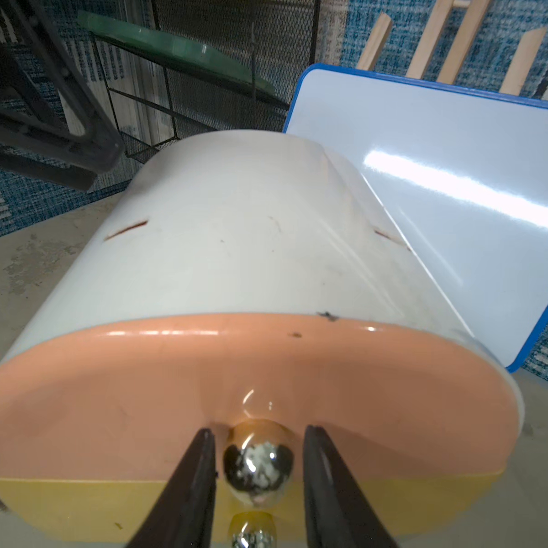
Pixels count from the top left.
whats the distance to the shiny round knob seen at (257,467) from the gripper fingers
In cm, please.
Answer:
about 0.6 centimeters
